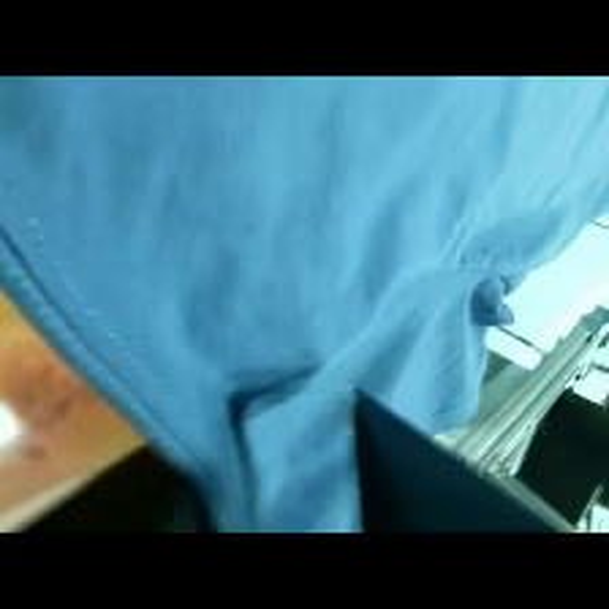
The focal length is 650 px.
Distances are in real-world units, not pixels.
Query: Work out how far the spot at pixel (566, 392) is from the spot at pixel (498, 409). Tell me briefly.
Result: approx 14 cm
Query: Let me know how far beyond the spot at pixel (477, 425) the spot at pixel (566, 392) sits along the viewing direction. Tell me briefly.
Result: Looks like 11 cm.
Query: I need to know: is the spot at pixel (569, 428) over 26 cm from the camera?
Result: yes
Query: What depth does the camera see the spot at pixel (550, 439) at? Answer in a sentence.
Result: The depth is 63 cm.
Query: Let me check the distance from the spot at pixel (477, 425) to the spot at pixel (583, 365). Answer in a sentence.
Result: I get 22 cm.
Query: What's the z-distance of the spot at pixel (583, 365) from the camera? Tell me briefly.
Result: Depth: 68 cm.
